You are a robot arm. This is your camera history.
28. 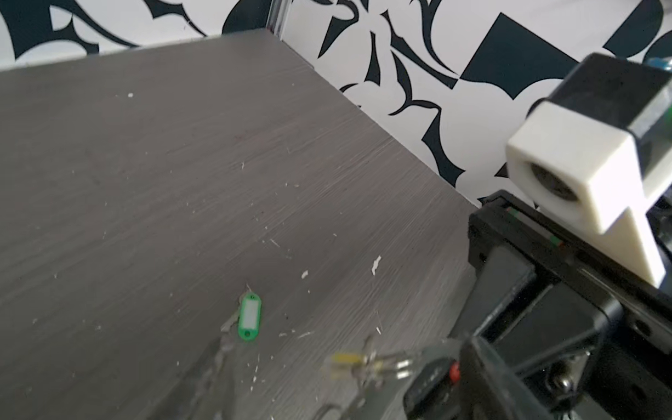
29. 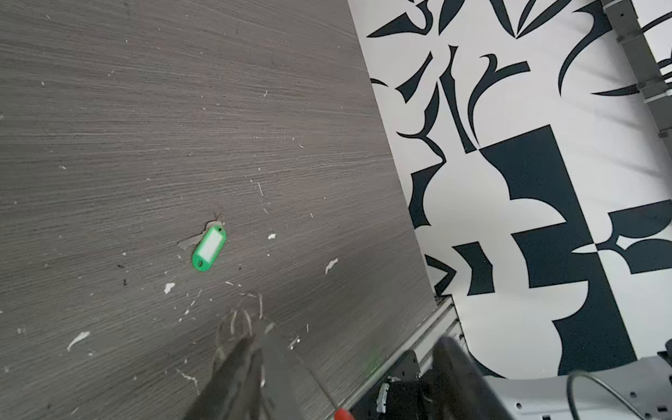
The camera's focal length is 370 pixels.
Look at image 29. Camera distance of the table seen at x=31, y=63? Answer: 30.2 centimetres
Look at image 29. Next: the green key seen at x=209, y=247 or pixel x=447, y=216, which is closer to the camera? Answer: the green key seen at x=209, y=247
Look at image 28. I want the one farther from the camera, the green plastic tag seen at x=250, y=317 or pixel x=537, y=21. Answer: pixel x=537, y=21
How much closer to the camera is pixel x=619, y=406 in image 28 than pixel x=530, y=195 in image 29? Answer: 51.7 centimetres
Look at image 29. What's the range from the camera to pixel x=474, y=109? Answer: 72.1 centimetres
